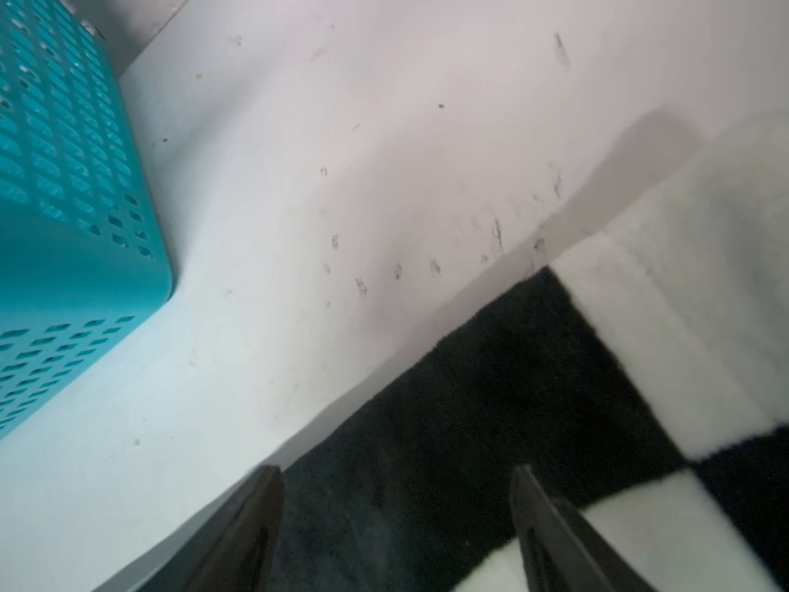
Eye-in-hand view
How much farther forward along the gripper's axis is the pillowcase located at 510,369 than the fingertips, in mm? 26 mm
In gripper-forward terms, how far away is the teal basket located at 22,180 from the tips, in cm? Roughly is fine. 6 cm
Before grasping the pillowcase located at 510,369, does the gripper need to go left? no
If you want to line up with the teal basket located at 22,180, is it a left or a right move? left
